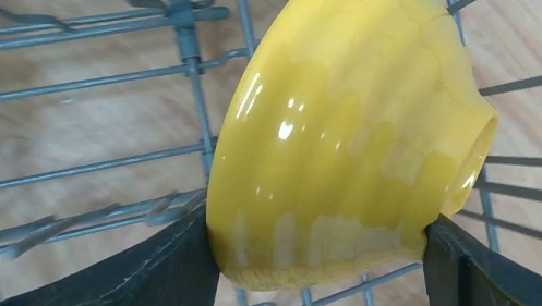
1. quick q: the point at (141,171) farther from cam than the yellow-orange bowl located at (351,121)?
Yes
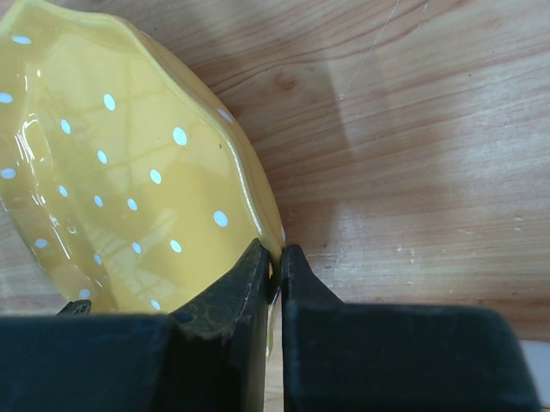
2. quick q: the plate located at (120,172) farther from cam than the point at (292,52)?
Yes
